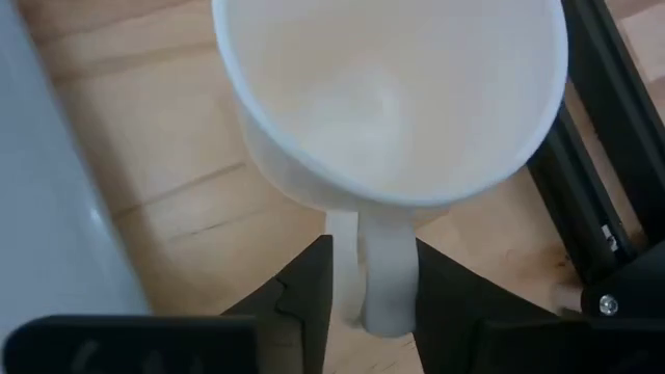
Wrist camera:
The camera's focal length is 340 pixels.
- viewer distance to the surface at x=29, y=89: 12.4 cm
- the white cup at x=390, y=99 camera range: 13.7 cm
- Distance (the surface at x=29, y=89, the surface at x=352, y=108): 12.3 cm
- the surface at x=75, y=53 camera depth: 14.4 cm
